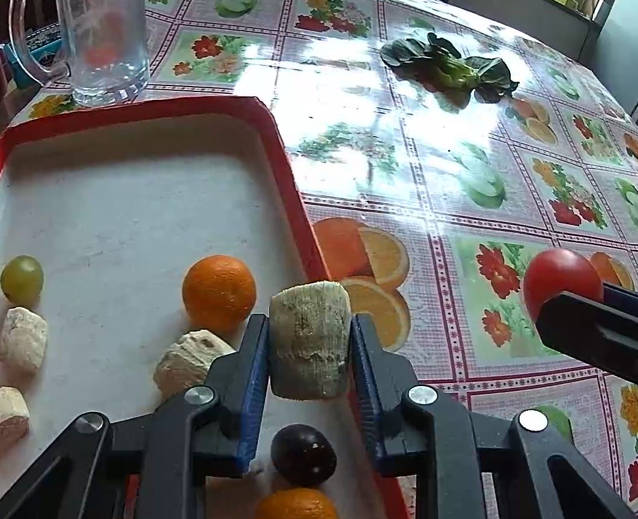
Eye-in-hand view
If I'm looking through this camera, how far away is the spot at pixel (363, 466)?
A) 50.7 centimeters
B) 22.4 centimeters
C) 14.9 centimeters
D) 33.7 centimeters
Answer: C) 14.9 centimeters
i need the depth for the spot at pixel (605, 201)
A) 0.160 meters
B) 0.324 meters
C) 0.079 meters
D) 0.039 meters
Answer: B) 0.324 meters
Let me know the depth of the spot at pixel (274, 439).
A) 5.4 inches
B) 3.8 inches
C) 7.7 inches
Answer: A) 5.4 inches
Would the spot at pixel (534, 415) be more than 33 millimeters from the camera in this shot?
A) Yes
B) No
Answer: A) Yes
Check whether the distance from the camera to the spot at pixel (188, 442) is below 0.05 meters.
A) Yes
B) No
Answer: B) No
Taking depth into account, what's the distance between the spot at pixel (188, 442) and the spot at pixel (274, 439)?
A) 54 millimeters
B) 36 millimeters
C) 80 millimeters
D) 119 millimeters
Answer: C) 80 millimeters
